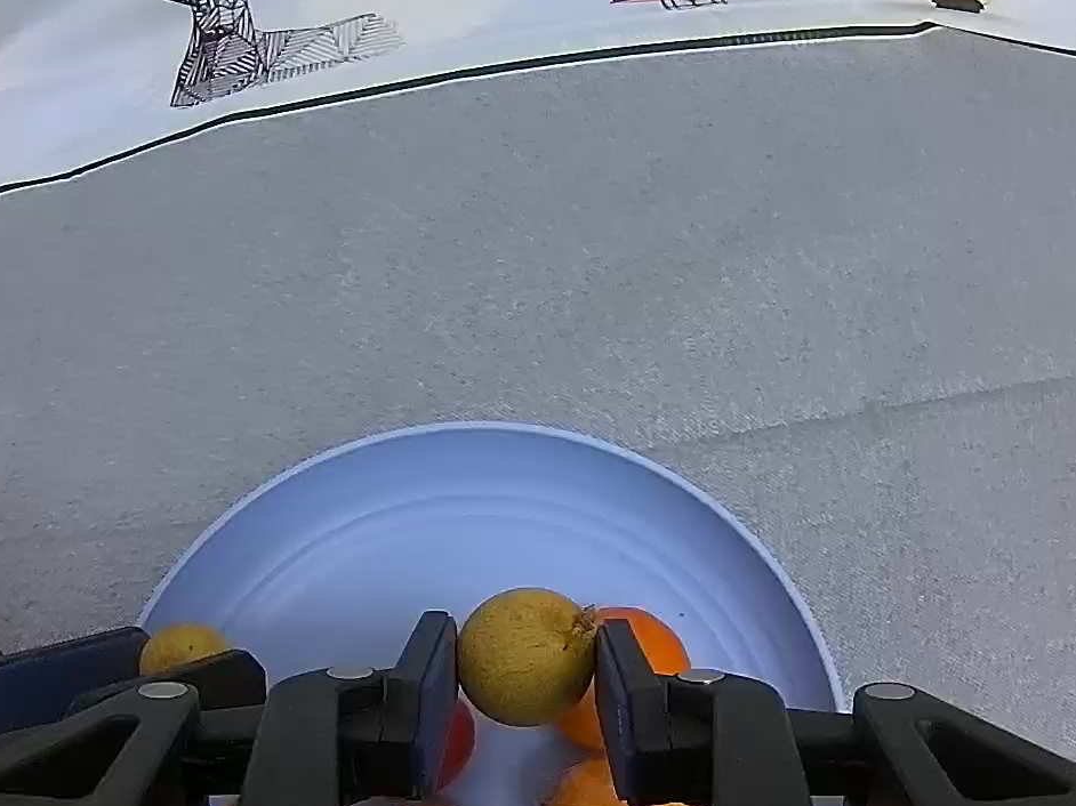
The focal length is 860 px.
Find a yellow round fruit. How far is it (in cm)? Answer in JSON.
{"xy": [526, 642], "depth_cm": 13.2}
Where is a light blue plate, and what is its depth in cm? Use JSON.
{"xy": [322, 570], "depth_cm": 24.7}
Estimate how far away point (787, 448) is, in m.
0.261
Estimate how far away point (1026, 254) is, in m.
0.291
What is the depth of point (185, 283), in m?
0.324
